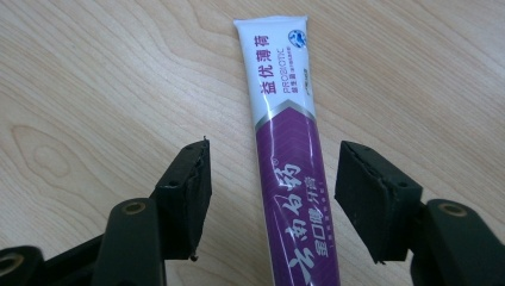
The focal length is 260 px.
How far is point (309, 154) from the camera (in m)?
0.131
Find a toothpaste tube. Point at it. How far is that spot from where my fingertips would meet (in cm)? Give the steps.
Where the fingertips would meet: at (272, 157), depth ≈ 11.2 cm
Toothpaste tube: at (272, 35), depth ≈ 15.0 cm
Forward = object depth − fingertip depth = 15.0 − 11.2 = 3.8 cm
Right of the fingertips ≈ 0.3 cm
Down from the fingertips ≈ -6.9 cm
Distance = √(forward² + right² + down²) = √(3.8² + 0.3² + (-6.9)²) = 7.9 cm
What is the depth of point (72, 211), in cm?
14.2
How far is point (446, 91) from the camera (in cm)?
15.9
